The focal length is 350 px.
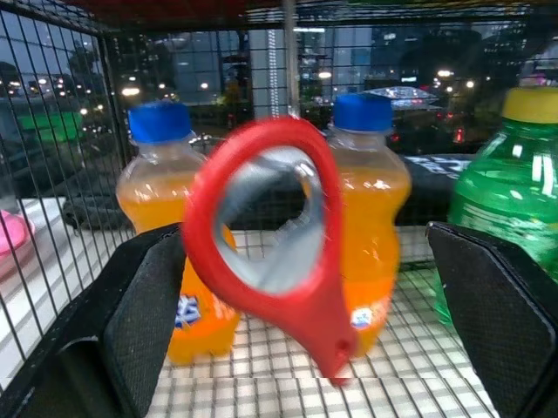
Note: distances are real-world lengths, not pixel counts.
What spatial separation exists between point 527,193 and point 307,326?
164 mm

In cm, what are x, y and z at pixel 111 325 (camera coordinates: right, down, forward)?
(-3.0, 2.0, 5.9)

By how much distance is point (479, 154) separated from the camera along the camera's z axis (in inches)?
9.08

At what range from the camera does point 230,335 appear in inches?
9.47

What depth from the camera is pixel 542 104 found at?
186 mm

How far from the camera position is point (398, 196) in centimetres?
18.2

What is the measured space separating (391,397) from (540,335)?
178 mm

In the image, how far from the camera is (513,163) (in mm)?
201

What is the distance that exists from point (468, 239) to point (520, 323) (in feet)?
0.078

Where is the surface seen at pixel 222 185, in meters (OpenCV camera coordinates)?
(-0.013, -0.005, 0.076)

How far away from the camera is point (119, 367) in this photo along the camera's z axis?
0.198ft

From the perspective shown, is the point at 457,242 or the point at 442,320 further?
the point at 442,320

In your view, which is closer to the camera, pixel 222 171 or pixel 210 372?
pixel 222 171

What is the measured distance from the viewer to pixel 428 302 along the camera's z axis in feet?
0.942

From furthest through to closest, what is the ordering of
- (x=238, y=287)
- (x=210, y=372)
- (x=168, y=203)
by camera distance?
(x=210, y=372) > (x=168, y=203) > (x=238, y=287)

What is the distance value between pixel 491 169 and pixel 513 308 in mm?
172

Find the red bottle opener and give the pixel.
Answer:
[271, 252]

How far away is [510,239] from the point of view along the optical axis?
203 mm
